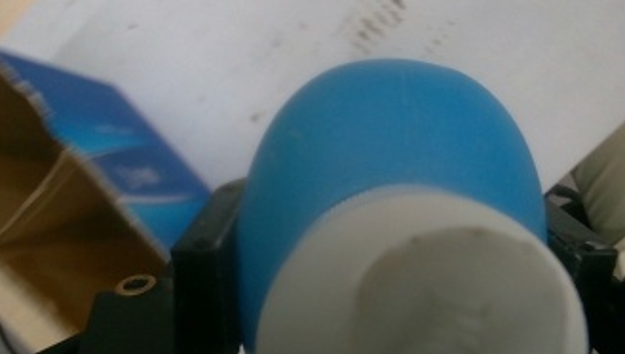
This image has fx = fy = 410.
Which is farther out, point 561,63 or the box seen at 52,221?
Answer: point 561,63
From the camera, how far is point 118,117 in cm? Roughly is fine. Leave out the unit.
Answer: 38
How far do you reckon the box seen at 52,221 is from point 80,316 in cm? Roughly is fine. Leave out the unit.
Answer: 8
